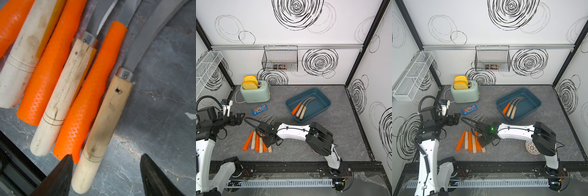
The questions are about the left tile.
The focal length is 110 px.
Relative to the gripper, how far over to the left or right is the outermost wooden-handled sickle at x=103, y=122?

4 millimetres to the left

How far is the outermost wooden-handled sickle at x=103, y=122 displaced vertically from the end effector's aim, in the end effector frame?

22 millimetres up

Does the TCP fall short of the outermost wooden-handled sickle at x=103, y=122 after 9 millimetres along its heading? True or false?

true

